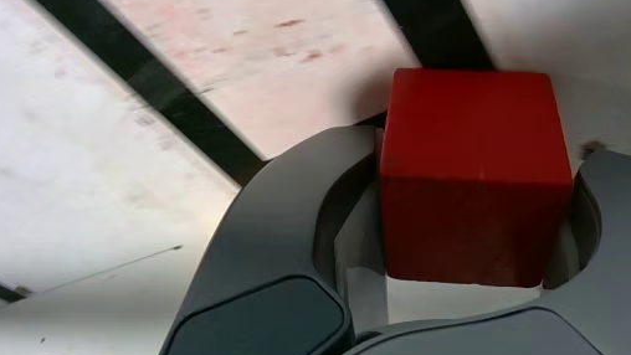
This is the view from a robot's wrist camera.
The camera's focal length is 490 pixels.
Jaw opening for the red cube? (Unit: millimetres) A rough figure will do.
About 37 millimeters, judging by the image.
From this vantage point, how far off is the red cube? (Unit: millimetres) A rough figure will do.
Approximately 96 millimeters.
